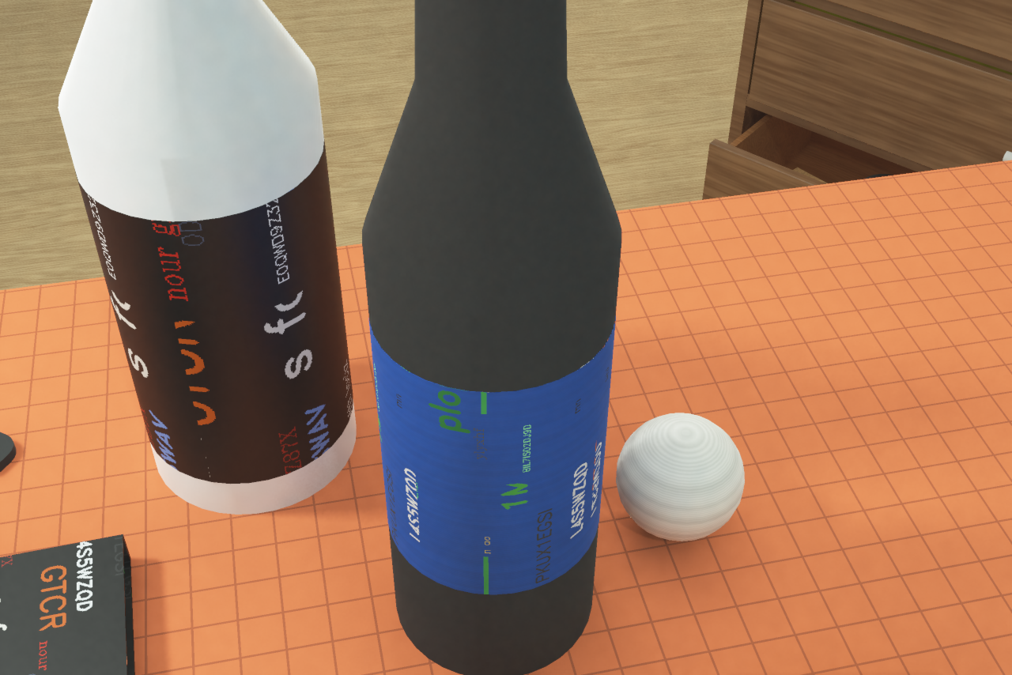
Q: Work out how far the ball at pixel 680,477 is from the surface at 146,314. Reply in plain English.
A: The actual distance between the ball at pixel 680,477 and the surface at 146,314 is close to 6.4 inches.
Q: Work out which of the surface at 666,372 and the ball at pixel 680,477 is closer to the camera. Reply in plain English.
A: Between the surface at 666,372 and the ball at pixel 680,477, the lens is nearest to the ball at pixel 680,477.
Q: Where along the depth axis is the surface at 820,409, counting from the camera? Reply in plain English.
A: The camera sees the surface at 820,409 at a depth of 17.2 inches.
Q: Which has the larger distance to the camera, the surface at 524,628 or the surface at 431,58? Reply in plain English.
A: Of the two, the surface at 524,628 and the surface at 431,58, the farther is the surface at 524,628.
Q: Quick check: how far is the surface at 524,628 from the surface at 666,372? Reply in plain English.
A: In the real scene, the surface at 524,628 and the surface at 666,372 are separated by 5.5 inches, point to point.
